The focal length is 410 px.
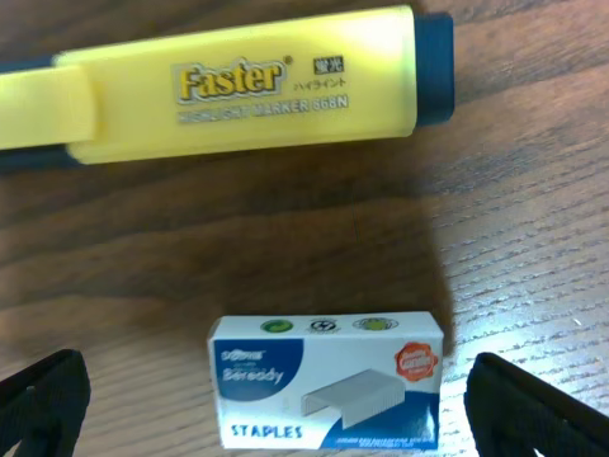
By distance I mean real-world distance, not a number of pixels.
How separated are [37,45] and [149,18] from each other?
0.096ft

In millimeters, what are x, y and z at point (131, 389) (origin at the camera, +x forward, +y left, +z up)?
(112, 49, -45)

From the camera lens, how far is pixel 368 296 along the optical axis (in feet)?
0.346

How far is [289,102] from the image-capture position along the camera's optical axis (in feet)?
0.276

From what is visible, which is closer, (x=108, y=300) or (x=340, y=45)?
(x=340, y=45)

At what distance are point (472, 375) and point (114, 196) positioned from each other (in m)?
0.096

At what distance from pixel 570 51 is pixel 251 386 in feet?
0.337

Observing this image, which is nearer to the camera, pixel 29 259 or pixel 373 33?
pixel 373 33

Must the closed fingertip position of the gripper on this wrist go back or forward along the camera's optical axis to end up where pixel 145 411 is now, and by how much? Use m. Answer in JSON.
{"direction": "forward", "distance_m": 0.018}

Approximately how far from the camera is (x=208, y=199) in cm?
10.2

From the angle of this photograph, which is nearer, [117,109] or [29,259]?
[117,109]

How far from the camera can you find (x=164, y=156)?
92 millimetres

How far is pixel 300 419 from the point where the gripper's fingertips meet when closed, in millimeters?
12

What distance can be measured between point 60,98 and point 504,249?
0.106 metres

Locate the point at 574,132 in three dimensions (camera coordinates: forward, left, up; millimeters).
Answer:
(98, -61, 22)

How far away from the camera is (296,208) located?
10.2 centimetres

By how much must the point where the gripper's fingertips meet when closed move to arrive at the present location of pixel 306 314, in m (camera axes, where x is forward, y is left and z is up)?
(0.012, -0.009, 0.012)

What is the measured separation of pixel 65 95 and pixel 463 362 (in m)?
0.113

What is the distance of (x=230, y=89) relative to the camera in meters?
0.084

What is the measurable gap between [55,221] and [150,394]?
0.177 ft

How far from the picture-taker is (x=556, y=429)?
0.069 metres

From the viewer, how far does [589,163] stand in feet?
0.324

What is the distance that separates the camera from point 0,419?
0.064 m

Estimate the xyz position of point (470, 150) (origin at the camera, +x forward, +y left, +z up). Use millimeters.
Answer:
(99, -38, 18)

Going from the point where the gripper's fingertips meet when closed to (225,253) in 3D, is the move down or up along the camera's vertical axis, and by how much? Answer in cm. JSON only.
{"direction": "up", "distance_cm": 2.8}
